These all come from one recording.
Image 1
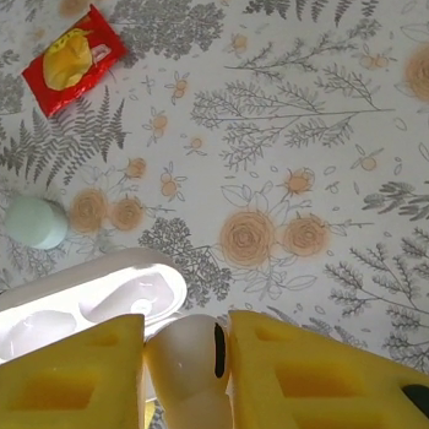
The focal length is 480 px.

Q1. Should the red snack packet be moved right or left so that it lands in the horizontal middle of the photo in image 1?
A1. right

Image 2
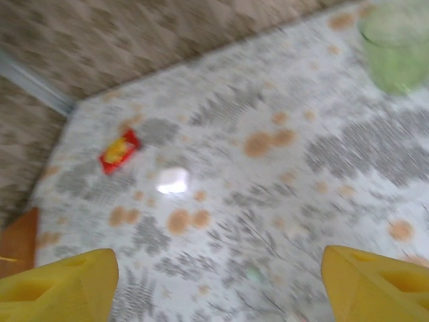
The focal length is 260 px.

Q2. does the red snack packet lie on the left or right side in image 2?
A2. left

